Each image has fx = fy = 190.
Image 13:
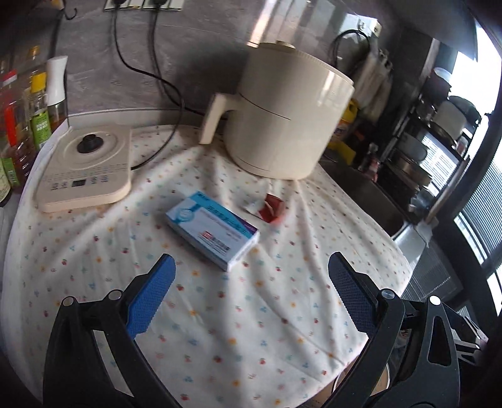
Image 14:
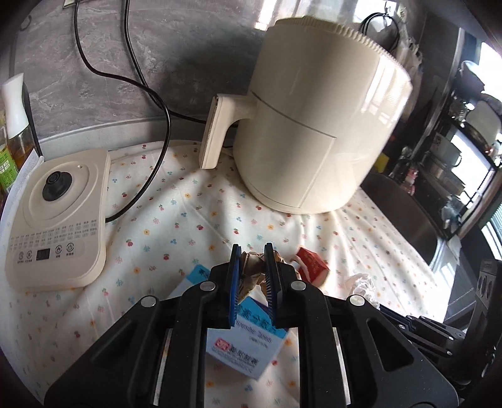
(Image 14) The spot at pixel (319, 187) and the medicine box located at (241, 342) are 7.8in apart.
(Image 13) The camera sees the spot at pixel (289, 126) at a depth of 12.3in.
